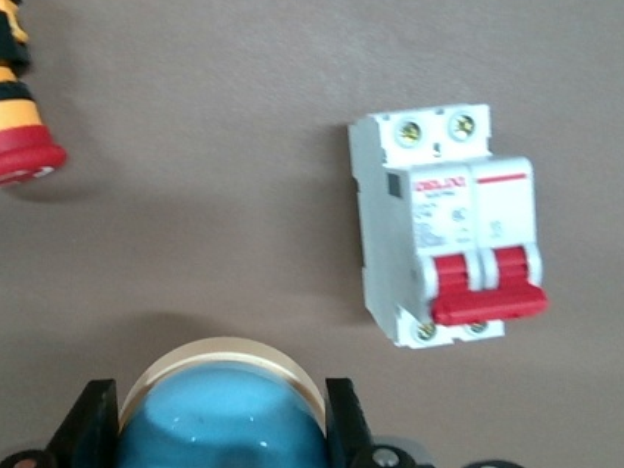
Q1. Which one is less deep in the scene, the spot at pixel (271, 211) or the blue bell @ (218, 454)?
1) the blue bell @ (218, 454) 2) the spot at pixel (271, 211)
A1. 1)

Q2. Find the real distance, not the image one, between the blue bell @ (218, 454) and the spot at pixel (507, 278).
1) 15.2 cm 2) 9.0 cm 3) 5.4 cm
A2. 2)

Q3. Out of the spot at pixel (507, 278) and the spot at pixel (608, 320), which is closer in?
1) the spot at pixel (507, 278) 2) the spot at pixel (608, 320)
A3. 1)

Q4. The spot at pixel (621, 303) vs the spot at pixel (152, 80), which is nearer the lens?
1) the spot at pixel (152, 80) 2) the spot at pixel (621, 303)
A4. 1)

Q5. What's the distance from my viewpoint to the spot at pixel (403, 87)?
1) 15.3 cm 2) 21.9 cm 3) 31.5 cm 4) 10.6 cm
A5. 2)

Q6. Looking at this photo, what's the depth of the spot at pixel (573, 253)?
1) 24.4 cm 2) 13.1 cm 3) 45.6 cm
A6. 1)

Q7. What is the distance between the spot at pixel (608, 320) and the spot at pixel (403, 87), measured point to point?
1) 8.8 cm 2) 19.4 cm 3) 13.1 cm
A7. 3)

